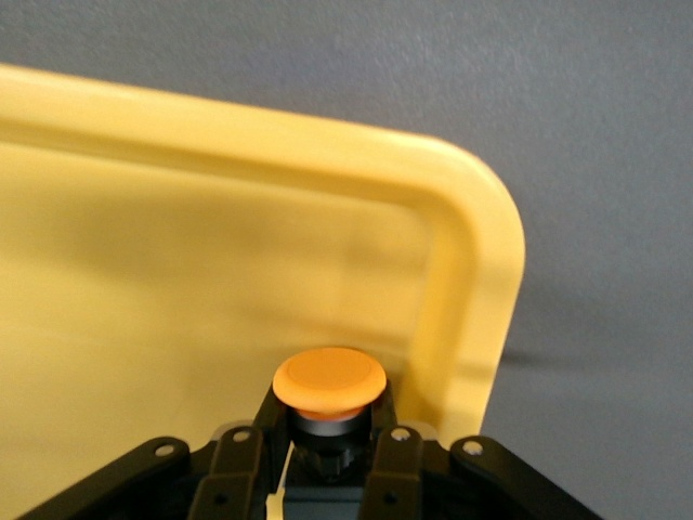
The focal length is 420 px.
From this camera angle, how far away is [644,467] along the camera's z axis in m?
0.181

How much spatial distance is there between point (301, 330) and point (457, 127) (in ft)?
0.308

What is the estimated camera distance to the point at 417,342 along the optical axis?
6.31 inches

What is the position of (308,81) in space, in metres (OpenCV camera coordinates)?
(-0.014, -0.061, 0.142)

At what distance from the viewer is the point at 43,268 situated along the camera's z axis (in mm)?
157

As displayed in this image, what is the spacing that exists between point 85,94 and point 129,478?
105 mm

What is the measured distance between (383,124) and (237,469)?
0.376 feet

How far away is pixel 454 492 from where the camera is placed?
104 millimetres

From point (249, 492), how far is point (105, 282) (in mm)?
108

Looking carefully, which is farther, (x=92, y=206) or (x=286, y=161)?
(x=92, y=206)

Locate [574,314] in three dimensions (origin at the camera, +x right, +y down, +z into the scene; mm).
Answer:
(88, 21, 163)

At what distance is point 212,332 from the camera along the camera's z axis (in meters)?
0.163

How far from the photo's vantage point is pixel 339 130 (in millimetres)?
122

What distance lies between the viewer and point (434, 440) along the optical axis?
0.122m

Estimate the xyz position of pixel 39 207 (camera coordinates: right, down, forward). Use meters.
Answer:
(-0.113, -0.020, 0.151)

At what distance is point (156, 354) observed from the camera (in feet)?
0.543

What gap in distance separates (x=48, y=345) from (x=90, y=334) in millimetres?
18

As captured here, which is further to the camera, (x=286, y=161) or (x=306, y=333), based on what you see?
(x=306, y=333)

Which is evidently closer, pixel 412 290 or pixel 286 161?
pixel 286 161

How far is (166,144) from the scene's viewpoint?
0.128m

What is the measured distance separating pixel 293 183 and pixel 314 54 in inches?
1.71
